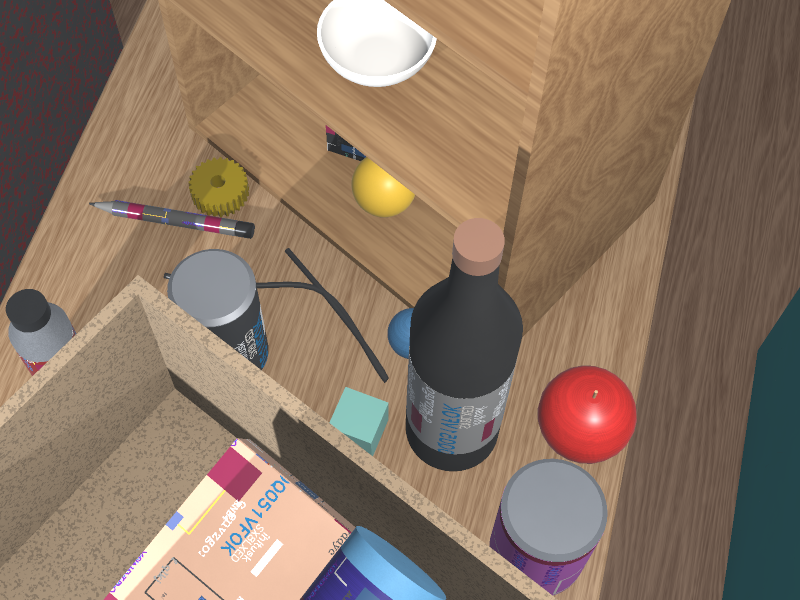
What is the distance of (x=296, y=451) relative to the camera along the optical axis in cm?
85.6

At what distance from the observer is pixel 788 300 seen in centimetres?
200.1

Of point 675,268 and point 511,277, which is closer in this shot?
point 511,277

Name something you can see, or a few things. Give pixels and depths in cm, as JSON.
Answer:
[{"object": "can", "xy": [222, 300], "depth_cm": 88.0}, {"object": "marker", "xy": [177, 218], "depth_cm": 103.9}]

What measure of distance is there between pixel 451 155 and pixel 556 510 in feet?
0.862

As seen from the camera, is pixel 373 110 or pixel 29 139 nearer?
pixel 373 110

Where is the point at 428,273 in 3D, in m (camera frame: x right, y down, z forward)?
(0.024, -0.023, 1.022)

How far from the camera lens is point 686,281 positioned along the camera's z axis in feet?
6.611

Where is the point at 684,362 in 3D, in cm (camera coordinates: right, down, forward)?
(46.5, 10.2, 194.5)

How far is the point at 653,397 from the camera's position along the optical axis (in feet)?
6.287

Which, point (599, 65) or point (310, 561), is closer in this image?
point (599, 65)

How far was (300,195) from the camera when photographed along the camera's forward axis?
3.466 ft

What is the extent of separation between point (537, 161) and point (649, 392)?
1.258m

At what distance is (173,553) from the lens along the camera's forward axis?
0.761 m

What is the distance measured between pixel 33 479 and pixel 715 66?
1.707m

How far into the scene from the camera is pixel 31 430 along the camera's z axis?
0.818 m

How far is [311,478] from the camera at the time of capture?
2.909 feet

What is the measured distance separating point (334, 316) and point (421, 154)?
0.205 meters
